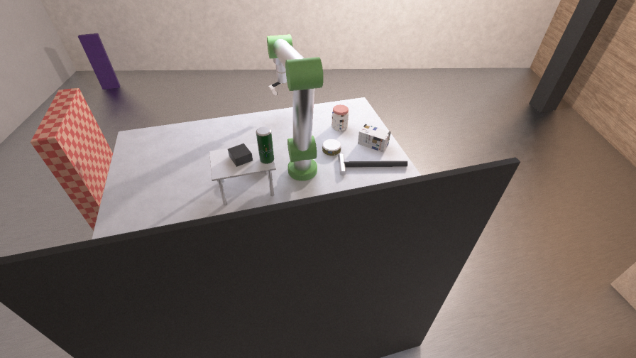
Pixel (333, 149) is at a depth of 1.51 m.
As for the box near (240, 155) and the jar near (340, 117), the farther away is the jar.
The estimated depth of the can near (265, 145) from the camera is 1.19 m.
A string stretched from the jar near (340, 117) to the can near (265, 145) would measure 0.53 m.
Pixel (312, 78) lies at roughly 1.03 m from the camera.
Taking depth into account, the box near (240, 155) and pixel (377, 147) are 0.64 m apart.
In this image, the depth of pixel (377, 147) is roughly 1.55 m.
